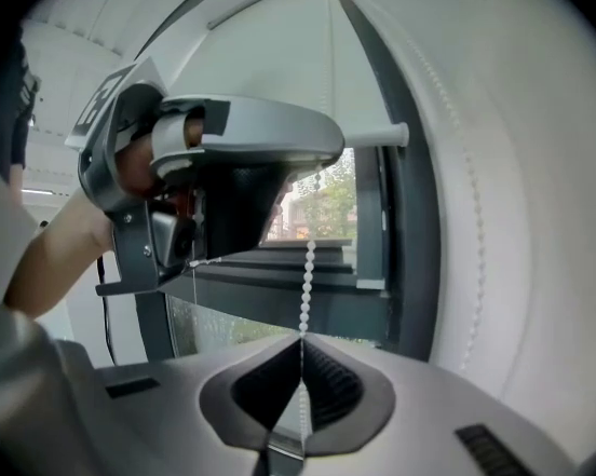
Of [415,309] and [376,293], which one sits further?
[376,293]

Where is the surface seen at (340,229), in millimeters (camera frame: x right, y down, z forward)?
(53, -11, 200)

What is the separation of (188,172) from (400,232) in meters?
0.193

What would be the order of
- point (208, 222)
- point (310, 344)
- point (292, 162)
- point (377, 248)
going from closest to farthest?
1. point (310, 344)
2. point (292, 162)
3. point (208, 222)
4. point (377, 248)

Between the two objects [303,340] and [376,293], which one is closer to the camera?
[303,340]

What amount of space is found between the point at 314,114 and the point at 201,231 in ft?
0.398

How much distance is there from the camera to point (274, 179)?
0.407 feet

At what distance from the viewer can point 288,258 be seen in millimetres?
219

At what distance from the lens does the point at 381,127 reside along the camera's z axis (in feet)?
0.450

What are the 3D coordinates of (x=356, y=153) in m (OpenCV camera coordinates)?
(0.075, -0.110, 0.194)

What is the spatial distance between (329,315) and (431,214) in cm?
17.0

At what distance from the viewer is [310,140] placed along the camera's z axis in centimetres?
9.1

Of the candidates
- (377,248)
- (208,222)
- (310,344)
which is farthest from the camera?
(377,248)

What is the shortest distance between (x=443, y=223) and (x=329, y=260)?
0.421 feet

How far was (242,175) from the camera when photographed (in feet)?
0.423

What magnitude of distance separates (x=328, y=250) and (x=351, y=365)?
160 mm

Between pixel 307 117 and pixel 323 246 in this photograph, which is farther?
pixel 323 246

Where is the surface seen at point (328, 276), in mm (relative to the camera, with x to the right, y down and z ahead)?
(37, 47, 192)

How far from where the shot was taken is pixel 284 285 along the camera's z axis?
0.759 feet

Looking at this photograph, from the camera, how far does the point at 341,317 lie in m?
0.195

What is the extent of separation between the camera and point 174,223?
0.098 meters

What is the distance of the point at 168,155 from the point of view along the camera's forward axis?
81mm

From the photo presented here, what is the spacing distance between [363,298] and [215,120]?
0.221 metres
